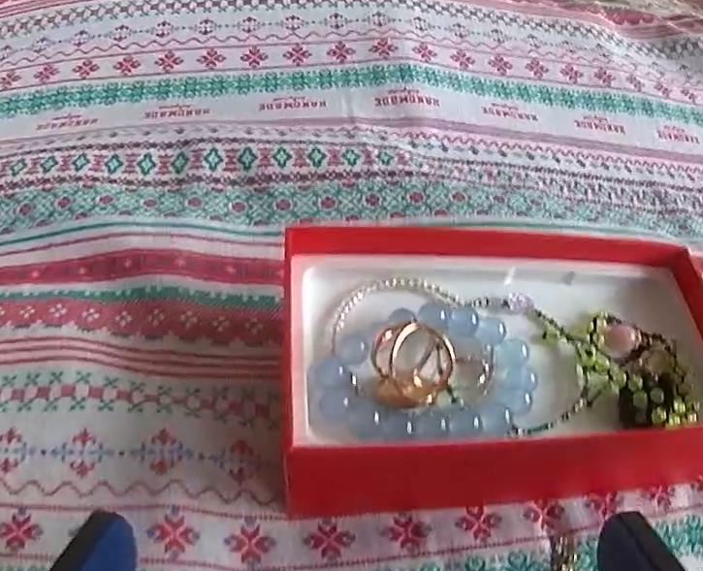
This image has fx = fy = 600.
Does the spot at pixel <690, 247> appear deeper in the image than the spot at pixel <407, 51>?
[A] No
[B] Yes
-> A
Depth to the spot at pixel <621, 258>, please.
[A] 15 cm
[B] 25 cm
-> B
What distance is the spot at pixel <291, 240> from the camera at?
[A] 48 cm
[B] 22 cm
-> B
